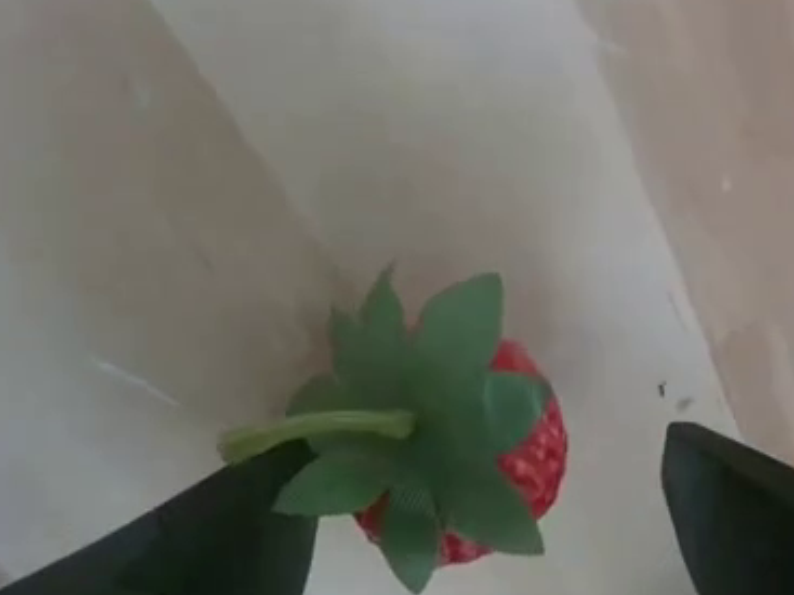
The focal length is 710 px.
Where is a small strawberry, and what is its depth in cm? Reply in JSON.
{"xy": [431, 420], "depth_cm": 8.6}
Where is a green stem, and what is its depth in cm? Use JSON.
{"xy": [243, 442], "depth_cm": 9.0}
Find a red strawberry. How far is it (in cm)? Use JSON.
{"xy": [533, 464], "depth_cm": 9.3}
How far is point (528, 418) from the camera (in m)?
0.09
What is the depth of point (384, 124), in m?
0.09
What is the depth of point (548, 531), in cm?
13.2
